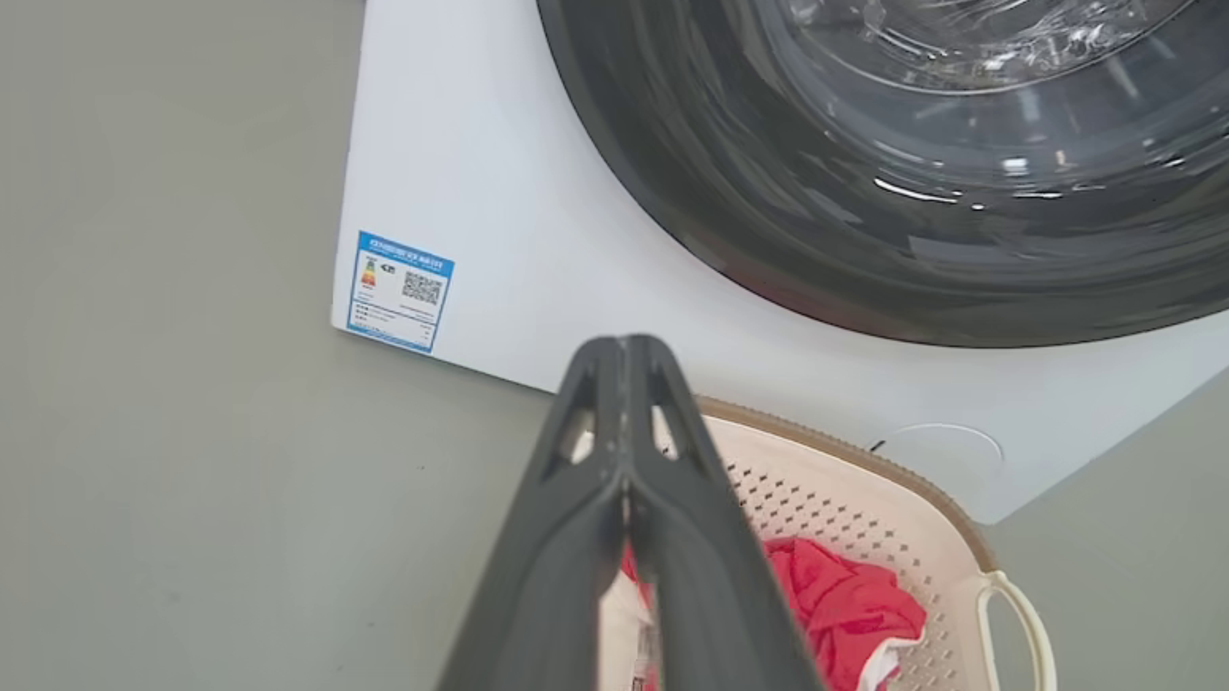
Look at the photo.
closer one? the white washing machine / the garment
The white washing machine
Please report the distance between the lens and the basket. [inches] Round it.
24 in
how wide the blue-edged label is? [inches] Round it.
3 in
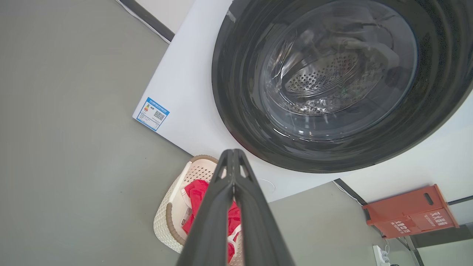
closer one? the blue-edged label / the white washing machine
The white washing machine
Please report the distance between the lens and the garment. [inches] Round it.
23 in
